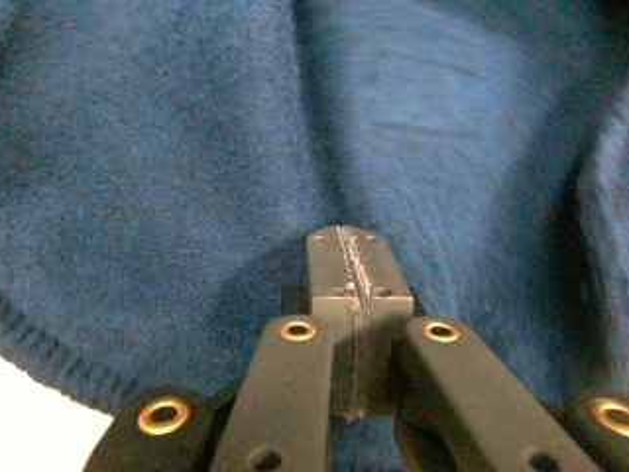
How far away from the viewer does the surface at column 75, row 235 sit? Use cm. 9.3cm.
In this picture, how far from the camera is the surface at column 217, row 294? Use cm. That's 9.8cm.
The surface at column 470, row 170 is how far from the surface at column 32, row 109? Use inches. Estimated: 4.3in.
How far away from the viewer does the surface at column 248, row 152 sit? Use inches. The depth is 3.9in.
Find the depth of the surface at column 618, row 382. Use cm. Approximately 10.7cm.
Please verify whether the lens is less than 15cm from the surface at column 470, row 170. Yes.
